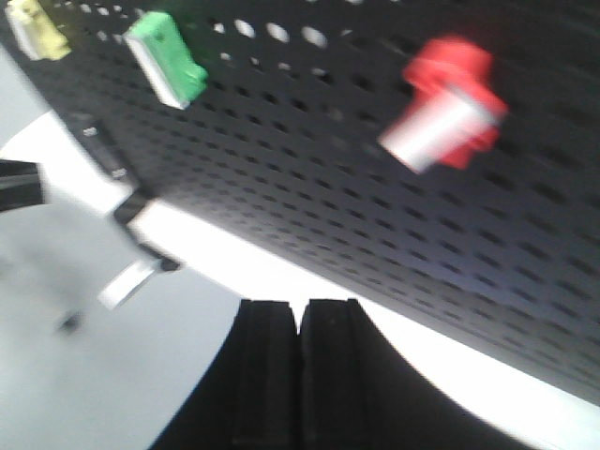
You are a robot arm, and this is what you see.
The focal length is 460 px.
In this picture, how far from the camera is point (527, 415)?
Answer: Somewhere near 0.242 metres.
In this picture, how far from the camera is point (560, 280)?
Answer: Somewhere near 0.178 metres.
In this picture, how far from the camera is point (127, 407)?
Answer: Somewhere near 1.333 metres.
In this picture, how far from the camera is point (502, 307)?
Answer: Somewhere near 0.213 metres.
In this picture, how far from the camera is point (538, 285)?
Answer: Somewhere near 0.188 metres.
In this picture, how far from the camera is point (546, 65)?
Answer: Somewhere near 0.120 metres.
